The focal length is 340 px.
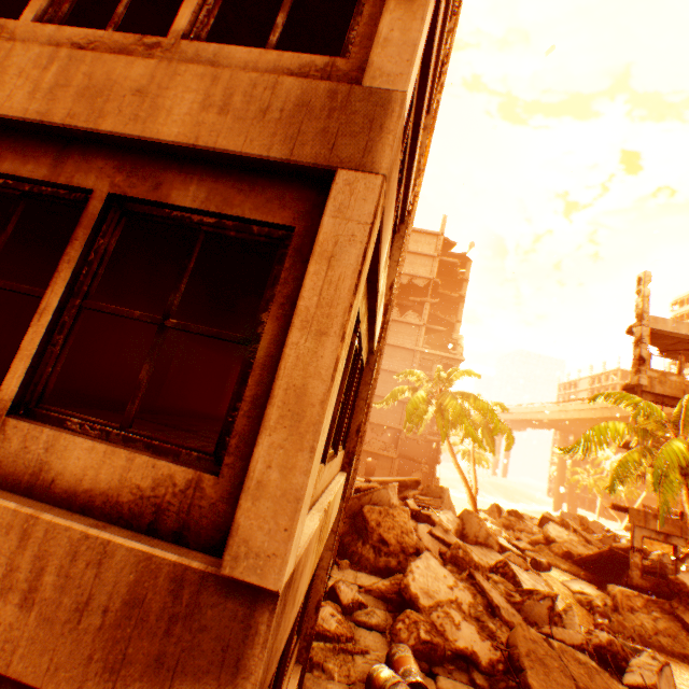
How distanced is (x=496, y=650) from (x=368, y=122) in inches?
404

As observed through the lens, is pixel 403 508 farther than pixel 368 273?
Yes

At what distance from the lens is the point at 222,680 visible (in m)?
1.54

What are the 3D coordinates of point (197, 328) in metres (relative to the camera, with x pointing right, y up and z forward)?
(-0.94, 0.10, 2.20)

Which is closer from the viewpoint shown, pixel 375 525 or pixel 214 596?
pixel 214 596

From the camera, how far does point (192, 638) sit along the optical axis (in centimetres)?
159

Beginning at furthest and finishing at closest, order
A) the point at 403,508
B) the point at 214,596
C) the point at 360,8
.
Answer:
the point at 403,508 > the point at 360,8 > the point at 214,596

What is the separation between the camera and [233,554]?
1673 mm

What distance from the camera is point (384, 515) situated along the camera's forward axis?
39.1ft

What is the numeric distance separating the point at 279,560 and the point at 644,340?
2128cm

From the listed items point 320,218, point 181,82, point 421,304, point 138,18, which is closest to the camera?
point 320,218

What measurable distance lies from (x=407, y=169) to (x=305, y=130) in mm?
4355

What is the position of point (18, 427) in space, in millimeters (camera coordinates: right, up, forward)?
(-1924, -493, 2035)

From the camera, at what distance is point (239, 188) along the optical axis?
2.34m

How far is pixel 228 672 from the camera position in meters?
1.55

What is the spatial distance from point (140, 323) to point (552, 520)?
2779 cm

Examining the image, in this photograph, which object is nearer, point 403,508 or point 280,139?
point 280,139

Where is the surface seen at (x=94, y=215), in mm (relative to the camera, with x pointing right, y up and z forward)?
(-1723, 885, 2371)

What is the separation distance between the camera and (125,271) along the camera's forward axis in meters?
6.61

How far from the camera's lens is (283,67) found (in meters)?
2.59

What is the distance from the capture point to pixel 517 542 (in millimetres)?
19031

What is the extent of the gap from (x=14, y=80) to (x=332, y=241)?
2.78m

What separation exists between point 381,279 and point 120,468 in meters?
3.00
